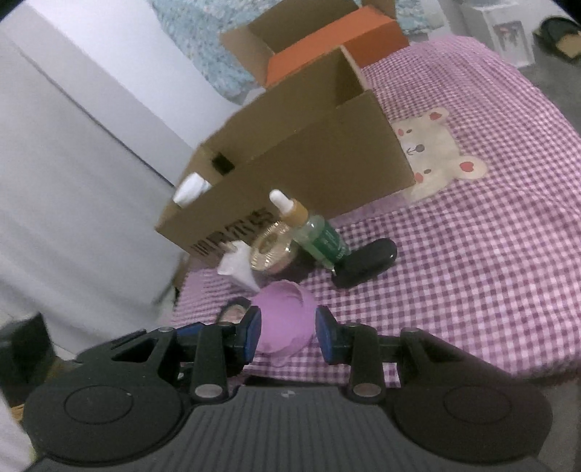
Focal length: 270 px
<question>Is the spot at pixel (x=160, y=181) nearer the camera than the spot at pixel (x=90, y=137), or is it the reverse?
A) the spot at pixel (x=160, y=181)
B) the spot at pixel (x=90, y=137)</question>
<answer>B) the spot at pixel (x=90, y=137)</answer>
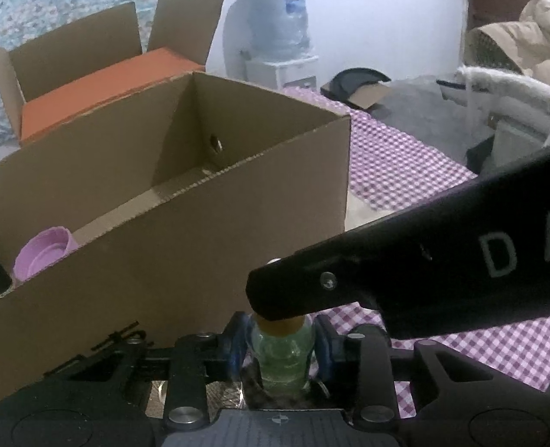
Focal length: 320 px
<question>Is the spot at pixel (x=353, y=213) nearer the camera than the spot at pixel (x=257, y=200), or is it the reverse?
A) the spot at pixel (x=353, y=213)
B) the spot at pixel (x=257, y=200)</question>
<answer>B) the spot at pixel (x=257, y=200)</answer>
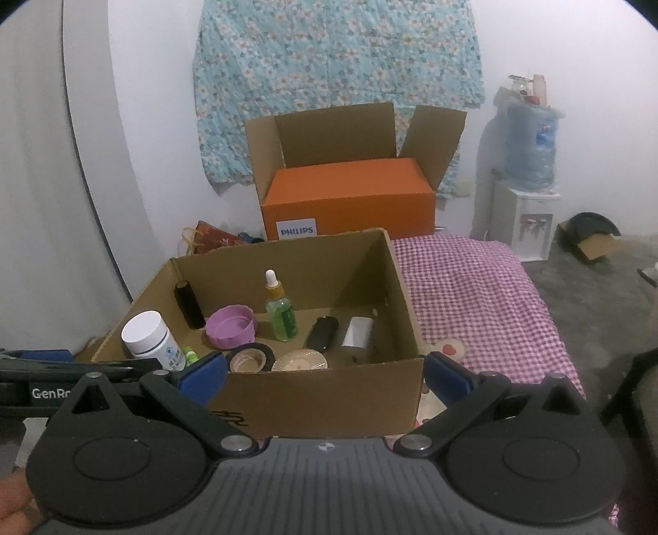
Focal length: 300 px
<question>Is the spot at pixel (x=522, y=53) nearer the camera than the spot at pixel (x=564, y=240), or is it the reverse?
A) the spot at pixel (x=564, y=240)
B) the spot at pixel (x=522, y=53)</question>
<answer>B) the spot at pixel (x=522, y=53)</answer>
